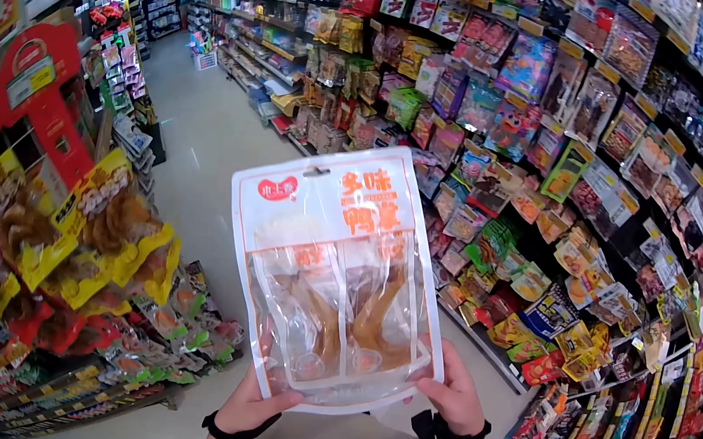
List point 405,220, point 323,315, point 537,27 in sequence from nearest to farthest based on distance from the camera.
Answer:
point 323,315, point 405,220, point 537,27

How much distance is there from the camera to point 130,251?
0.39 m

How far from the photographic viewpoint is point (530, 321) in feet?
3.47

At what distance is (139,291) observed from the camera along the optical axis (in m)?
0.48

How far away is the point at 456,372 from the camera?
24.8 cm

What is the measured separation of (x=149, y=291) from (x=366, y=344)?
1.568 ft

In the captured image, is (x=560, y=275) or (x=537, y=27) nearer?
(x=537, y=27)

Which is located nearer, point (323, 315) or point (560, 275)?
point (323, 315)

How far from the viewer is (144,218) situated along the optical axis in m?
0.38

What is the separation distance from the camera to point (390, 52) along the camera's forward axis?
125.5 centimetres

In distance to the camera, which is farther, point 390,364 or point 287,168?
point 287,168

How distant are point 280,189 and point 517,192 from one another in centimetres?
105.7

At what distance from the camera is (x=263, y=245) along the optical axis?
0.26 metres

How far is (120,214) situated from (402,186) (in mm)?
443

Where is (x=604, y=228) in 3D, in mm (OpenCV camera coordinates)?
(913, 41, 673)

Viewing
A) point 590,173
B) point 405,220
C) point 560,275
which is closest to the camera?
point 405,220

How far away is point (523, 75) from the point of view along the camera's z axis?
2.384 feet

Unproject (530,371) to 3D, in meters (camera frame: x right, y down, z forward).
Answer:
(0.999, 0.853, 1.115)

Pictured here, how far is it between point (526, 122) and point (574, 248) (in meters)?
0.53

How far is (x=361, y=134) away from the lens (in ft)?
5.31

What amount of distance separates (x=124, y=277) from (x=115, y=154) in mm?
230

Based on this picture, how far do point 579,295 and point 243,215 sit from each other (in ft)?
4.04

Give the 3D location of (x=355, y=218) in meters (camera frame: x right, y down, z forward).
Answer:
(0.004, -0.001, 0.266)
